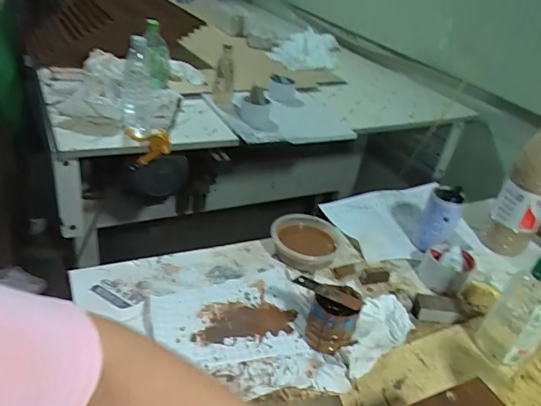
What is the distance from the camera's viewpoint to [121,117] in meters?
1.047

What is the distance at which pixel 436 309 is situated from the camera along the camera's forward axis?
706 millimetres

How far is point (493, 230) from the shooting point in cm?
91.4

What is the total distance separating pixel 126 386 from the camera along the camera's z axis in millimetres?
264

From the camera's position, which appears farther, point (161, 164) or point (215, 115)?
point (215, 115)

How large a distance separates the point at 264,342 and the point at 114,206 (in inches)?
41.37

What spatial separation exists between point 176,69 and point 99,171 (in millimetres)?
386

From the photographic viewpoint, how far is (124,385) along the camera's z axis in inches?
10.41

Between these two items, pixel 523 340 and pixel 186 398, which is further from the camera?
pixel 523 340

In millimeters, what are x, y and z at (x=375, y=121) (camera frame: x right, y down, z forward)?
(356, -278, 1513)

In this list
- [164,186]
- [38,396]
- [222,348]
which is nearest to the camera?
[38,396]

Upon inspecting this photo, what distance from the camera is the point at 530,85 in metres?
1.418

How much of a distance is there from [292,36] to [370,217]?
1.279m

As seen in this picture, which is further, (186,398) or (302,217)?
(302,217)

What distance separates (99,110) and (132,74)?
12.0 cm

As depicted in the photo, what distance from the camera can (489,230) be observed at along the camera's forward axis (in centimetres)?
92.0

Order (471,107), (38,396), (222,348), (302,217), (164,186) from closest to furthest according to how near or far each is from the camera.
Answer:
(38,396), (222,348), (302,217), (164,186), (471,107)

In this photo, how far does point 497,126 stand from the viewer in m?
1.532

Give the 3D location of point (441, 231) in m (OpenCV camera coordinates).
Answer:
(0.322, 0.053, 0.840)

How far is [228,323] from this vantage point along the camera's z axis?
0.627 metres

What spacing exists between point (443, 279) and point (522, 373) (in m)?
0.270

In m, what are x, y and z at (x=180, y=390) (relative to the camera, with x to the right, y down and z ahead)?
(-0.056, 0.116, 0.271)

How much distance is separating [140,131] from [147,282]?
49.5 centimetres
